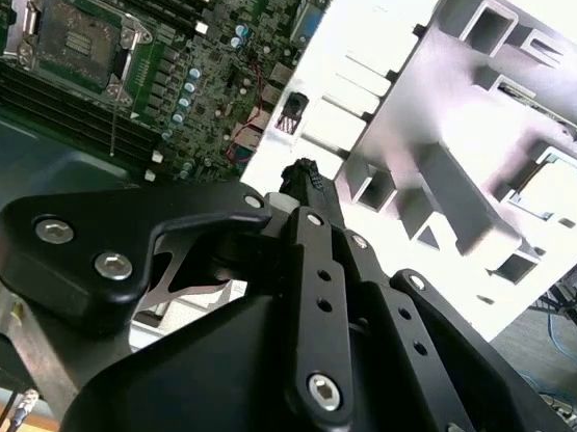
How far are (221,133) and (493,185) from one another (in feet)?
0.846

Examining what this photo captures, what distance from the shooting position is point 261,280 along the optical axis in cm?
11.4

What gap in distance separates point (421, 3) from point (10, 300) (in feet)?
1.117

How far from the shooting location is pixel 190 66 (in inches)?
12.83

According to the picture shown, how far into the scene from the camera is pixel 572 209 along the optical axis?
41.1cm

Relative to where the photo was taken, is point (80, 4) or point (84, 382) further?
point (80, 4)

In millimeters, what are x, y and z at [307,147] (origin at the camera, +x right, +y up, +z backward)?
(17, 63, -382)

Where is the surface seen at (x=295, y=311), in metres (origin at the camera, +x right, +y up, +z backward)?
(0.001, -0.019, -0.081)

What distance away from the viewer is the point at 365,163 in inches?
14.58

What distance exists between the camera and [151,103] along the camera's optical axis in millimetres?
336

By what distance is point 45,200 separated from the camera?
0.080 metres

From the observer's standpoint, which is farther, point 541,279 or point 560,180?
point 541,279

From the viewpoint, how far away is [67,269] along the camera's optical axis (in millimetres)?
69

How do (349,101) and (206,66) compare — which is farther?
(349,101)

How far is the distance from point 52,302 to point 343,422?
0.053 m

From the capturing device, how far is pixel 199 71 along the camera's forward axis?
1.057ft

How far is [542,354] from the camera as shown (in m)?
1.751

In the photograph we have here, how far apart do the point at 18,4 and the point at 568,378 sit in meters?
2.282

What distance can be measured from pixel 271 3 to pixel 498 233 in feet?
0.735

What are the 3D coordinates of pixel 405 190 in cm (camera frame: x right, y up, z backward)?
(11.3, 2.4, -39.8)

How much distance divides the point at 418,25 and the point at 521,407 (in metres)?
0.312

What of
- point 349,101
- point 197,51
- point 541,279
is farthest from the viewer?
point 541,279

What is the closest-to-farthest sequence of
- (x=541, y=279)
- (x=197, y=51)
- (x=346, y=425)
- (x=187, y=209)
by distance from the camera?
(x=346, y=425)
(x=187, y=209)
(x=197, y=51)
(x=541, y=279)
